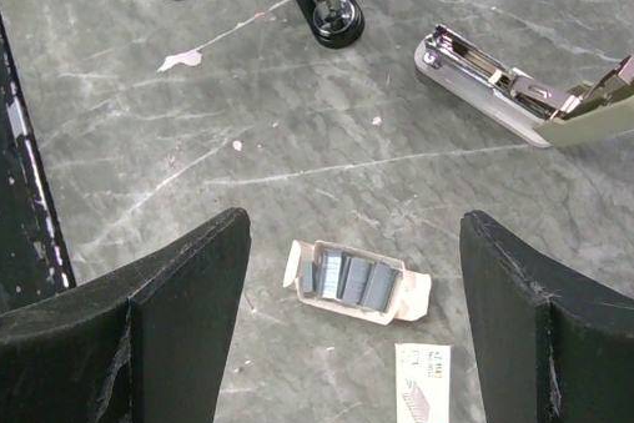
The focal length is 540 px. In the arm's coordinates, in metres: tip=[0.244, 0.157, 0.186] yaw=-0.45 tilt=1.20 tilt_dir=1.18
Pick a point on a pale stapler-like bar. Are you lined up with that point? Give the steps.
Pale stapler-like bar: at (557, 117)
Spot straight below the gripper: (413, 284)
Error right in the image ≈ 0.083 m
Error up in the image ≈ 0.082 m
Image right, in the arm's axes = (cos(yaw), sin(yaw)) = (cos(-0.45), sin(-0.45)) = (0.900, -0.435)
Image up, in the arm's axes = (-sin(yaw), cos(yaw)) = (0.435, 0.900)
Move = error right × image right + error up × image up = 0.083 × (0.900, -0.435) + 0.082 × (0.435, 0.900) = (0.110, 0.038) m
New position = tip + move = (0.244, 0.157) + (0.110, 0.038) = (0.354, 0.195) m
Length of the move = √(0.110² + 0.038²) = 0.116 m
Lined up (within 0.02 m)? 0.116 ≥ 0.02, so no
